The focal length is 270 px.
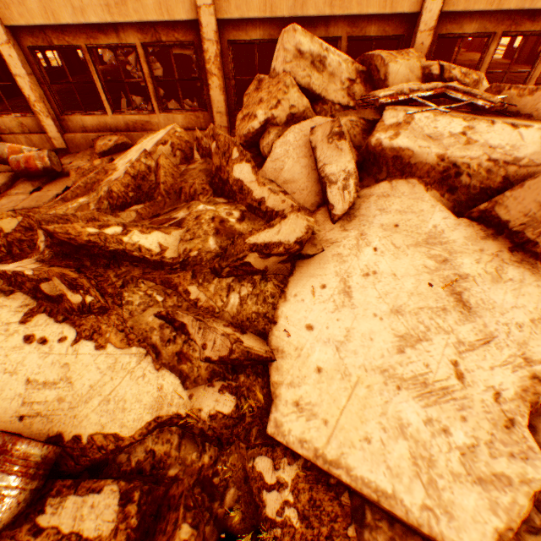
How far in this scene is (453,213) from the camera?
158 inches

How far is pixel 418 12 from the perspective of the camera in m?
6.06

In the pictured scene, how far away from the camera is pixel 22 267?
288 cm

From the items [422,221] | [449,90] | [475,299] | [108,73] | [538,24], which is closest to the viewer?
[475,299]

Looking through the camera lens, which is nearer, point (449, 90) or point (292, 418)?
point (292, 418)

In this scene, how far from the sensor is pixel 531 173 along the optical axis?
352 cm

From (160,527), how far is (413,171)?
5.15 metres

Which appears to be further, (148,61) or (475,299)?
(148,61)

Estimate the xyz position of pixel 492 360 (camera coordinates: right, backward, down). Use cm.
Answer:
(213, -260, 87)

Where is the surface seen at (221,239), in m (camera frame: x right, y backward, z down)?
(-0.66, -3.59, -0.41)

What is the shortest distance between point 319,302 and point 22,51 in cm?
965

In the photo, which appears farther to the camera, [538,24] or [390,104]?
[538,24]

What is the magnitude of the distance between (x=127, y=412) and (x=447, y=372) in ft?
10.7

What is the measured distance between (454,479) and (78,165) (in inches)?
378

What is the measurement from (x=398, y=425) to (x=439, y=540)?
2.52 ft

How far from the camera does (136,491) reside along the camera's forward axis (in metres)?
2.36

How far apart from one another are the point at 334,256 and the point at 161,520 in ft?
10.6

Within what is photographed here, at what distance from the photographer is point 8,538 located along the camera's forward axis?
201 centimetres

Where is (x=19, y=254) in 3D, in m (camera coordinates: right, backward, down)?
(-3.72, -4.00, -0.24)

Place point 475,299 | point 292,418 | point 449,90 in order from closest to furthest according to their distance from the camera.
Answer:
point 292,418, point 475,299, point 449,90

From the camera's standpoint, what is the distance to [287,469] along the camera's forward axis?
8.61 ft

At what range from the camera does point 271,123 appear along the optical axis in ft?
18.0

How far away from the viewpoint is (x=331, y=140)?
430 cm
